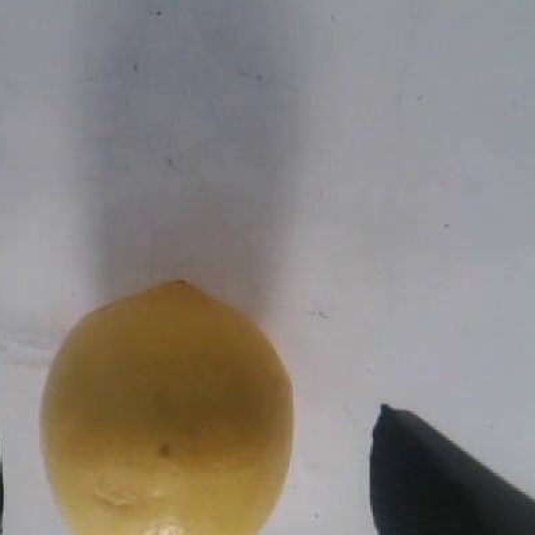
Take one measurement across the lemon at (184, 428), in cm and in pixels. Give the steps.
Actual size ≈ 5.4 cm
Endpoints: (48, 480), (291, 388)
Apparent size = √((291 - 48)² + (480 - 388)²) = 260 px
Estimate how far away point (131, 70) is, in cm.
16.4
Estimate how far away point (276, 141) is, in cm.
16.4
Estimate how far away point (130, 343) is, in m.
0.13
